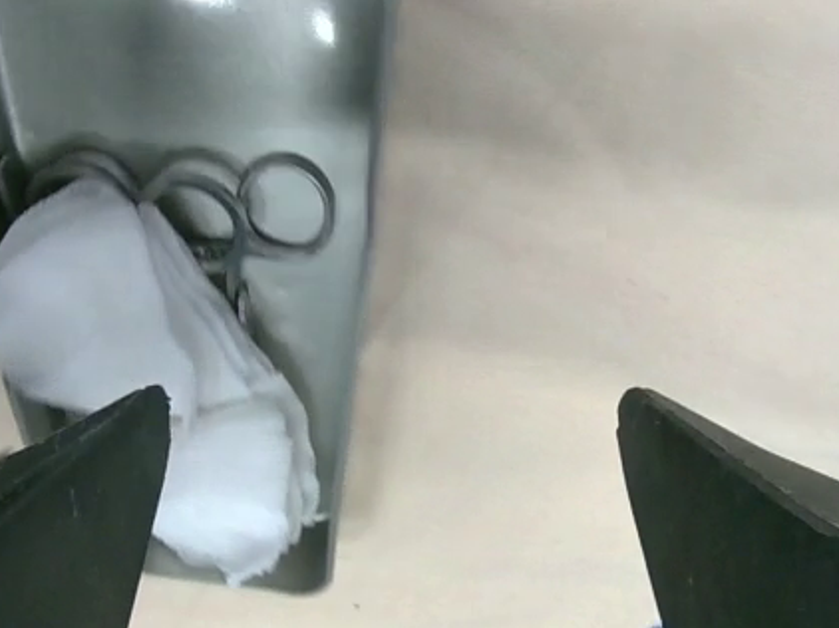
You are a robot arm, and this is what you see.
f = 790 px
Input: Determine whether the cloth @ (704, 163) is positioned to the right of the gripper in the frame.
Output: Yes
Input: How far in front of the end effector tip, along its axis, is the cloth @ (704, 163)? (in inches)
Output: Around 2.3 in
Input: Which direction, left or right, aligns the end effector with the small silver metal tray @ (148, 12)?
Output: Left
Input: Give the along-axis distance from the fingertip plane to the small silver metal tray @ (148, 12). (in inches)
Output: Around 2.8 in
